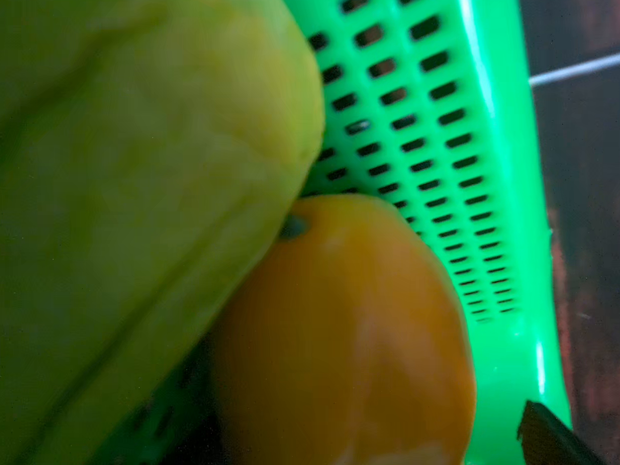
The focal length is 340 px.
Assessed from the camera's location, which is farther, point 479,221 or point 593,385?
point 593,385

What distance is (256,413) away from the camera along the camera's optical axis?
0.068 metres

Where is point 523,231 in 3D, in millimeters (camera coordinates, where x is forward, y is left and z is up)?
(102, -71, 0)

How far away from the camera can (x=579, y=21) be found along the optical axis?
71 mm

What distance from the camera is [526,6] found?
7.3 cm

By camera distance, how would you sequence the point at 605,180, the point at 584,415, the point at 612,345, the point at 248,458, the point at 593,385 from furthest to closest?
1. the point at 584,415
2. the point at 593,385
3. the point at 612,345
4. the point at 605,180
5. the point at 248,458

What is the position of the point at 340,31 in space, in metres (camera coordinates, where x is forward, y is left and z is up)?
(0.077, -0.008, 0.043)

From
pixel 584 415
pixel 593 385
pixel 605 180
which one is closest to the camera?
pixel 605 180

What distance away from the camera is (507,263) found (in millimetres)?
111

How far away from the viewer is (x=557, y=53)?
0.077 metres

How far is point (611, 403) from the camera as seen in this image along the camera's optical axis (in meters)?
0.192

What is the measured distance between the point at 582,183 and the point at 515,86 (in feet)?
0.151

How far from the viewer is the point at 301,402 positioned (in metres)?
0.065

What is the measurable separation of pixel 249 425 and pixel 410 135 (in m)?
0.074

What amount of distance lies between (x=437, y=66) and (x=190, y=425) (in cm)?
10.2

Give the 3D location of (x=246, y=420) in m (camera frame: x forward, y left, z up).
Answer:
(0.069, 0.011, -0.034)

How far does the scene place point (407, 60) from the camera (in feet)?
0.254

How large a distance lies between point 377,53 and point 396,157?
27 millimetres

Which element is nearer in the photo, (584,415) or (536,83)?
(536,83)

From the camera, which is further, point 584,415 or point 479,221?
point 584,415

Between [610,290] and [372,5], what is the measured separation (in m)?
0.143

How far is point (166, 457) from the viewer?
8.0 centimetres
